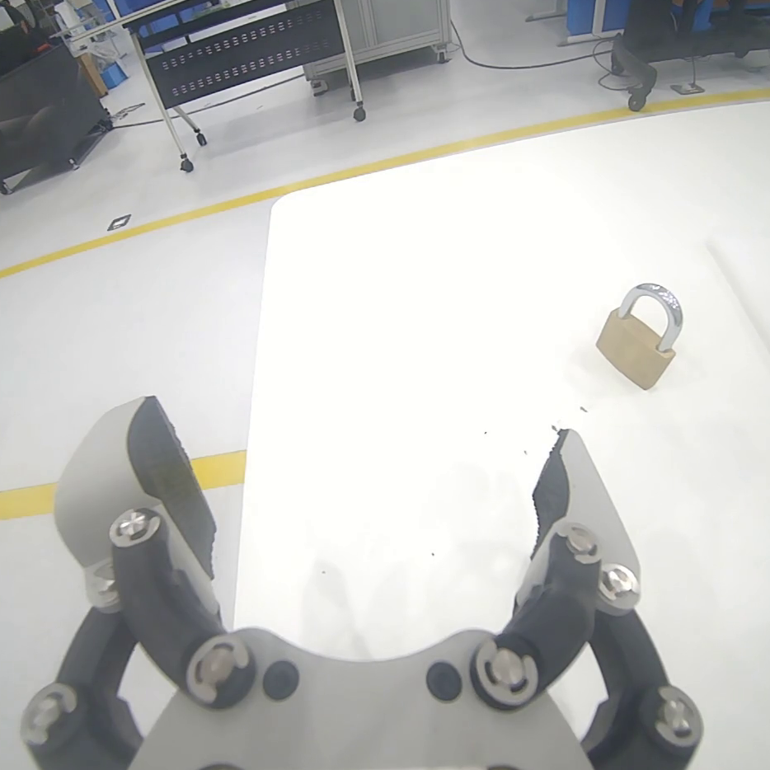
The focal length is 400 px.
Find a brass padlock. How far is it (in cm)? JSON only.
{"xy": [631, 345], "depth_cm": 23.9}
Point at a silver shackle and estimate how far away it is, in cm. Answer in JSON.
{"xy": [656, 291], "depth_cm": 20.9}
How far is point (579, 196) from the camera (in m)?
0.36
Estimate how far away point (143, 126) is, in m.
3.17
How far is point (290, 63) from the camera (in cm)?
208.4
